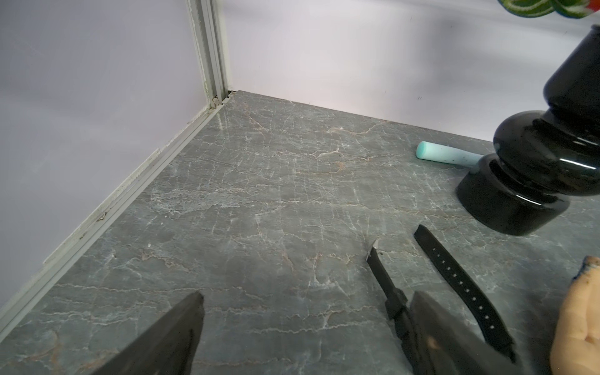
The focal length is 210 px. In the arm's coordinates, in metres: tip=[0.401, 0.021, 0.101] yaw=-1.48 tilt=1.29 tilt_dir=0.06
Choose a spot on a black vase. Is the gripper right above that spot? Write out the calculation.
Black vase: pixel (542, 166)
Spot straight below the gripper: (289, 350)
Error right in the picture ≈ 0.227 m
Error up in the picture ≈ 0.120 m
Picture right, in the arm's axes = (cos(yaw), sin(yaw)) = (cos(-1.48), sin(-1.48)) = (0.091, -0.996)
Picture up, in the arm's axes = (-sin(yaw), cos(yaw)) = (0.996, 0.091)
Move = error right · picture right + error up · picture up = 0.227 · (0.091, -0.996) + 0.120 · (0.996, 0.091) = (0.140, -0.215) m
Goal = tip + move = (0.401, 0.021) + (0.140, -0.215) = (0.541, -0.194) m
Length of the move = √(0.140² + (-0.215)²) = 0.257 m
Lined up (within 0.02 m)? 0.257 ≥ 0.02, so no
